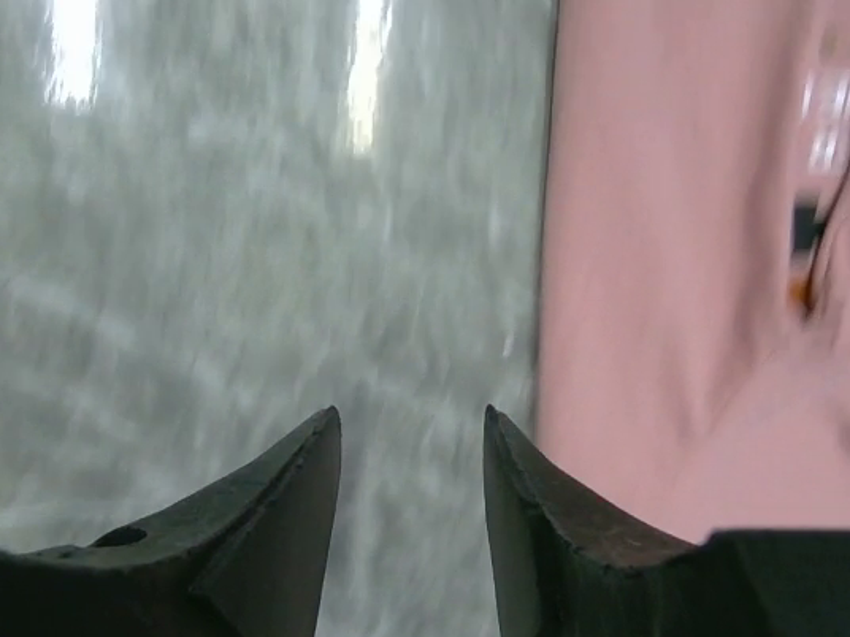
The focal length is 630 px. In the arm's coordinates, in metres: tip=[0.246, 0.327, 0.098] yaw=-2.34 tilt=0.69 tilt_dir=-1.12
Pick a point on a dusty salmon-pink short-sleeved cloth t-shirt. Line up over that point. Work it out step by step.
Dusty salmon-pink short-sleeved cloth t-shirt: at (712, 406)
Going straight down, the gripper lands at: (354, 344)
Gap right in the picture: about 0.155 m
Gap up in the picture: about -0.036 m
Picture right, in the arm's axes = (cos(yaw), sin(yaw)) = (cos(-2.34), sin(-2.34)) = (-0.696, -0.718)
Picture up, in the arm's axes = (-sin(yaw), cos(yaw)) = (0.718, -0.696)
Move = gap right * picture right + gap up * picture up = 0.155 * (-0.696, -0.718) + (-0.036) * (0.718, -0.696) = (-0.134, -0.086) m
Goal = tip + move = (0.246, 0.327) + (-0.134, -0.086) = (0.112, 0.241) m
Distance to move = sqrt((-0.134)^2 + (-0.086)^2) = 0.159 m
Lined up before the move (within 0.02 m)? 0.159 >= 0.02, so no
